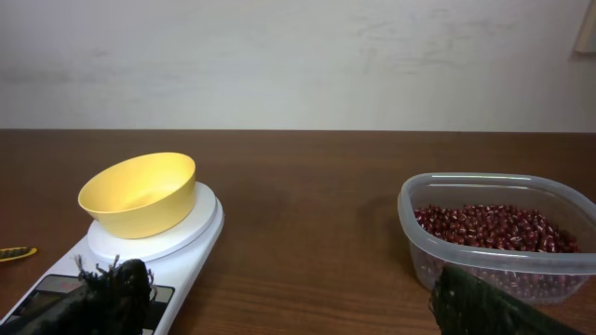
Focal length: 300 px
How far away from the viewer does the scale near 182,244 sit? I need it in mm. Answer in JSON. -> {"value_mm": 310}
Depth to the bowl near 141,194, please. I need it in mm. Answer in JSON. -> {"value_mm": 374}
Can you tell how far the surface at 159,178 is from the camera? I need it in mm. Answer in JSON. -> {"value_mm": 381}
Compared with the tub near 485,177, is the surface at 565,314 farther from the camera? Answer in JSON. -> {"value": false}
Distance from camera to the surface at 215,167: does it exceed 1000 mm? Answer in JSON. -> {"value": false}
